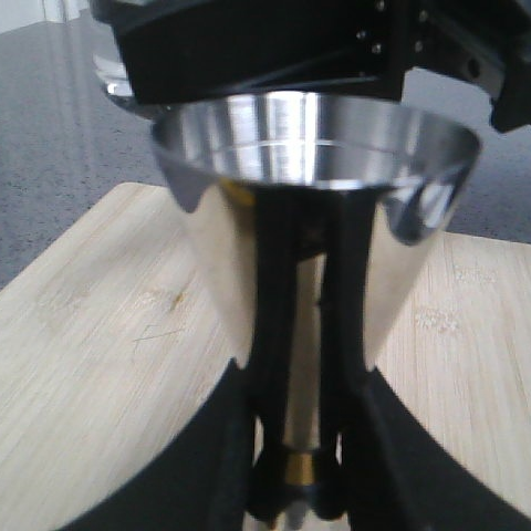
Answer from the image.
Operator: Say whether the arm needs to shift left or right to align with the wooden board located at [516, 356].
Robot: right
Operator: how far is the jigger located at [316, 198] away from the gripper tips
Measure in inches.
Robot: 2.7in
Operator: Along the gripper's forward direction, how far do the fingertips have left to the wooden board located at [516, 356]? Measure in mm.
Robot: 100mm
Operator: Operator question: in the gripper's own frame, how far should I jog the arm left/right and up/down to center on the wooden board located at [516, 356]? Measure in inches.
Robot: right 3.6in / down 2.1in
